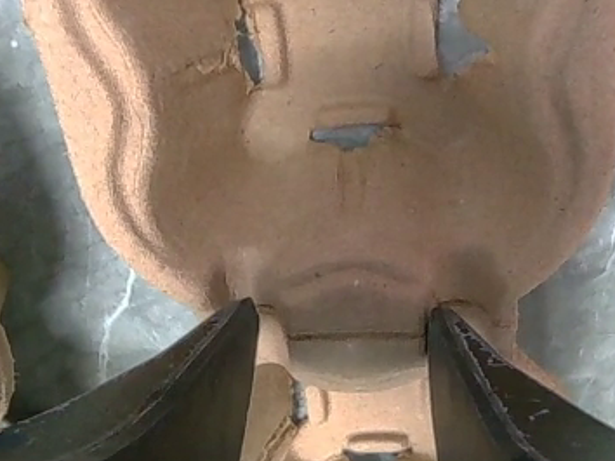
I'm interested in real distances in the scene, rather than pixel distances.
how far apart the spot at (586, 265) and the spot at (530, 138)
Approx. 72 mm.
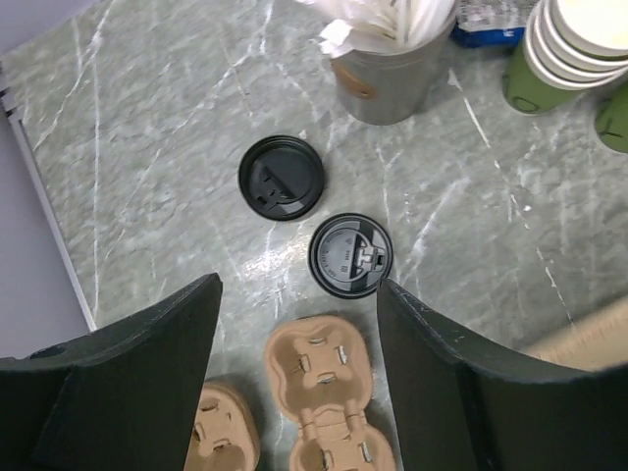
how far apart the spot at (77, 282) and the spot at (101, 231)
Approx. 72 mm.
